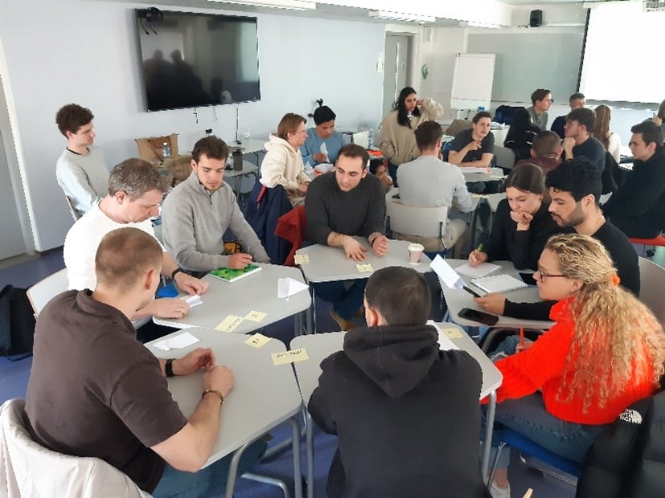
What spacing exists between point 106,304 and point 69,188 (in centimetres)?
345

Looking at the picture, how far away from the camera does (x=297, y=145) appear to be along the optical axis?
15.1 ft

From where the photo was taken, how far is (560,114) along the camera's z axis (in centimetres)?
992

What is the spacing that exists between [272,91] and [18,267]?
4281 mm

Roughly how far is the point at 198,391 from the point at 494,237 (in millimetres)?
2049

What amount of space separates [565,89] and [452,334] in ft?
29.8

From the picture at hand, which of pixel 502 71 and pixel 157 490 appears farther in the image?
pixel 502 71

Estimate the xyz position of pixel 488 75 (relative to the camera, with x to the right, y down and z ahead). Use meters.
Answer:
(3.11, -3.47, 10.20)

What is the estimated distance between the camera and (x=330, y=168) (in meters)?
5.37

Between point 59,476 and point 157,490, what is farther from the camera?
point 157,490

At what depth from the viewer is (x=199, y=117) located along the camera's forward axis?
21.8 ft

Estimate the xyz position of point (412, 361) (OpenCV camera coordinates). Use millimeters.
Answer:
(210, 293, 1333)

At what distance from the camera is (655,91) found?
8750 mm

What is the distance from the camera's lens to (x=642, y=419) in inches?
64.9

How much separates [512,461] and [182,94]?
5.40m

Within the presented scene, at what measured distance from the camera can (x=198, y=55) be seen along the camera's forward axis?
6281mm

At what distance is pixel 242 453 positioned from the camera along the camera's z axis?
1822mm

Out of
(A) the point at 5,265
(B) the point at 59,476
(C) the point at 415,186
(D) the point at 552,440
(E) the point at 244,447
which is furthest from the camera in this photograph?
(A) the point at 5,265

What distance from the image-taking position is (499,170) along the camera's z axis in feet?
18.1

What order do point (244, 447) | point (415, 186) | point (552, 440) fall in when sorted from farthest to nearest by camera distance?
1. point (415, 186)
2. point (552, 440)
3. point (244, 447)

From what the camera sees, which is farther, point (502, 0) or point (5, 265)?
point (502, 0)

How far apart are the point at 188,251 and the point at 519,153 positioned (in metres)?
5.18

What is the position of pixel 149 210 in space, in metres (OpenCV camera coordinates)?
(-0.87, -0.19, 2.45)
